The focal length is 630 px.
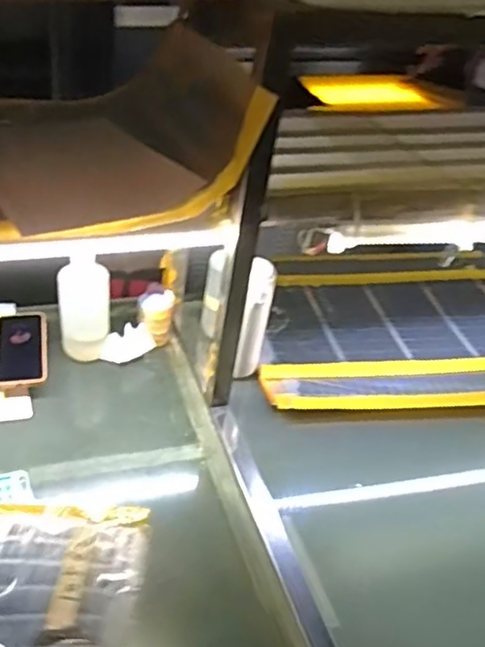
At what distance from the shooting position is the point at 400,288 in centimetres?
129.9

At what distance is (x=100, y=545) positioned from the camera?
533 mm

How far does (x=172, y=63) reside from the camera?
0.933 m

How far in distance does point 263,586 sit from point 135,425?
424 millimetres

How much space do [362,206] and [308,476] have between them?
58.3 cm

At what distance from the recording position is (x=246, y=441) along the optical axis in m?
1.113

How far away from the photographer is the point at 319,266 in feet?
4.459

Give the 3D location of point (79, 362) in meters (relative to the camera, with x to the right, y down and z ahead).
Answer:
(-0.268, 0.066, 0.988)

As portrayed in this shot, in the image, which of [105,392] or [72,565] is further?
[105,392]

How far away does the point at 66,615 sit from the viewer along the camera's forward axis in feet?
1.505

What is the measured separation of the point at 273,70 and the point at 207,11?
243 mm

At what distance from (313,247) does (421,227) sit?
0.420ft

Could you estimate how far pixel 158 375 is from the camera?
3.470 ft

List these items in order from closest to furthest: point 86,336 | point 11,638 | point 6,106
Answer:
point 11,638
point 6,106
point 86,336

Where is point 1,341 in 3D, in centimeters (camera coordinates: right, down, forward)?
(-38.2, 3.0, 94.6)

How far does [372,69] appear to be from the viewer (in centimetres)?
276.0

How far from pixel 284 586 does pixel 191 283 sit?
60.4 centimetres

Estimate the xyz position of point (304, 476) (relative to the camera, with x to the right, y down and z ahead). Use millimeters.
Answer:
(111, 300, 1210)

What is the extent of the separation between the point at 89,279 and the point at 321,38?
6.645 feet

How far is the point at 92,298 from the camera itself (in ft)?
3.097

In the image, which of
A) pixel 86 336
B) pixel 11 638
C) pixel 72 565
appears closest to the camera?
pixel 11 638

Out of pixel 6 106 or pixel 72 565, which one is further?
pixel 6 106
